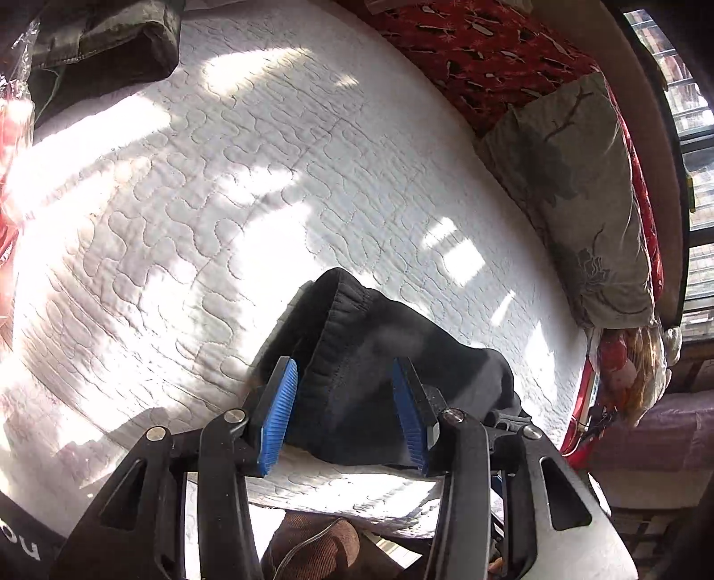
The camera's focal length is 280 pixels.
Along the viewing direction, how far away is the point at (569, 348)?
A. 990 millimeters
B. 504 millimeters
B
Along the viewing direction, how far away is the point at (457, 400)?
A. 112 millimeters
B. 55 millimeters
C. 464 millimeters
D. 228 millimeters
D
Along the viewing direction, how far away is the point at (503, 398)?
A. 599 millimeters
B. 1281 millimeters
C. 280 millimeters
C
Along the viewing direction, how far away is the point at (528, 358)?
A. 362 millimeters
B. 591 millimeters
A
